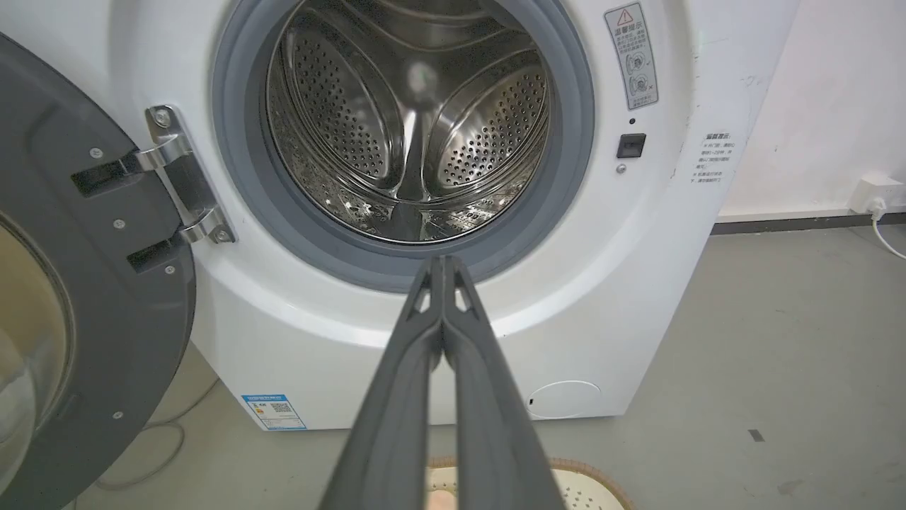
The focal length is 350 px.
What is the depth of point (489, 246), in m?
0.409
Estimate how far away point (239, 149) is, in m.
0.313
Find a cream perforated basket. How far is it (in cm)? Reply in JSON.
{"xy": [592, 493], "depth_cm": 39.4}
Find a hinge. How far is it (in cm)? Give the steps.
Position in the image: (168, 160)
Edges: (145, 112), (204, 238)
Apparent span = √((204 - 145)² + (238 - 112)²) = 139 px
Actual span ≈ 11.9 cm
Distance = focal length · actual span / apparent span = 350 · 11.9 / 139 = 30.0 cm
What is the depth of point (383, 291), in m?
0.421
